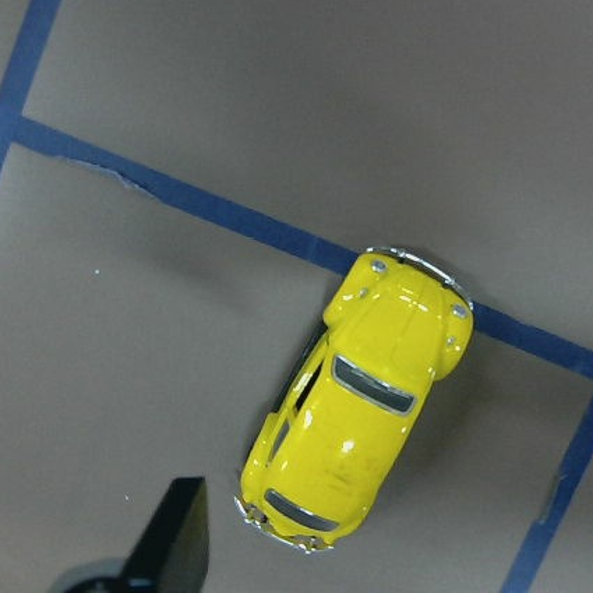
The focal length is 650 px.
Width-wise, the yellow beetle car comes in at 4 cm.
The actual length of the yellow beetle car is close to 11 cm.
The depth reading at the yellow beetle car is 21 cm.
